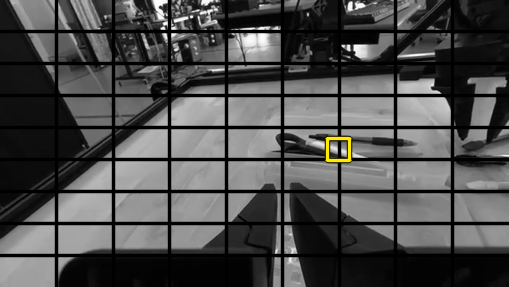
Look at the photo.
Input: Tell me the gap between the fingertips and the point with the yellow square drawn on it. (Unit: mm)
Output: ~234 mm
